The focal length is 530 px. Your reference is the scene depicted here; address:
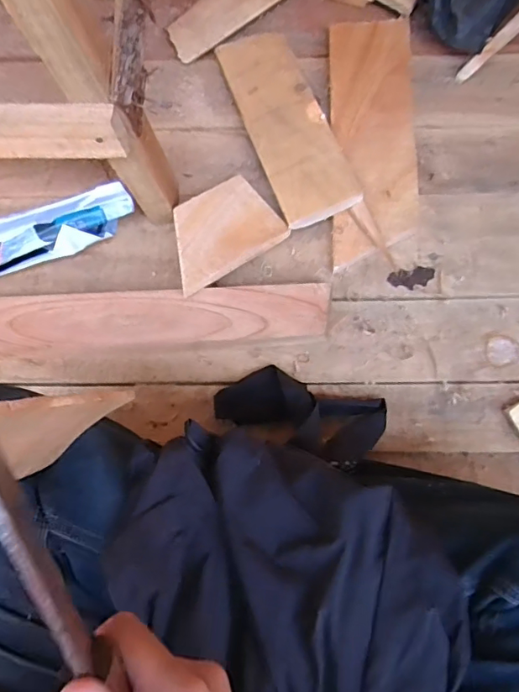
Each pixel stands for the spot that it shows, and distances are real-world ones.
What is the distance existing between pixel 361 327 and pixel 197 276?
182 mm

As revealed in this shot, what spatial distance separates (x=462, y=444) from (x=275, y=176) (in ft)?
1.148

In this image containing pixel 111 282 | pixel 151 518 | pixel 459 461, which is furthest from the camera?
pixel 111 282

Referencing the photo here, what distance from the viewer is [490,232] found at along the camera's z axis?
1.951 feet

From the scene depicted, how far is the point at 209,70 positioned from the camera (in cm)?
64.7

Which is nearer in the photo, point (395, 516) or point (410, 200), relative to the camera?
point (395, 516)

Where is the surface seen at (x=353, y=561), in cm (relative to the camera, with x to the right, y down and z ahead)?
(6.1, 14.0, 34.5)

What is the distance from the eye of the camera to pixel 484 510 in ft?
1.321

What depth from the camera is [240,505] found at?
36.8 cm

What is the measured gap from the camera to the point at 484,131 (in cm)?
63.1

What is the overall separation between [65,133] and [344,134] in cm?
32.0

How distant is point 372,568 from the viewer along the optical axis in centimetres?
34.7

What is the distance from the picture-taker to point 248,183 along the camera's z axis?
2.006 feet

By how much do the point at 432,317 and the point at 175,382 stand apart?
0.287m

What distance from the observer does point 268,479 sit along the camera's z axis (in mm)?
377

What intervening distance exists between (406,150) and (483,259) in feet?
0.491

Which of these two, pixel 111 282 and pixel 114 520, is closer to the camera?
pixel 114 520

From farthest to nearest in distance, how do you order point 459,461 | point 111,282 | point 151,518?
point 111,282, point 459,461, point 151,518

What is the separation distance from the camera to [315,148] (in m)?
0.595

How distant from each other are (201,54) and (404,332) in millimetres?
418

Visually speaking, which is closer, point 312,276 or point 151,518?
point 151,518

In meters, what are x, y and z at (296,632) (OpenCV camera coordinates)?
(0.023, 0.181, 0.336)

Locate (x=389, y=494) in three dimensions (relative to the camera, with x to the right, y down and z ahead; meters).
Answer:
(0.093, 0.106, 0.381)
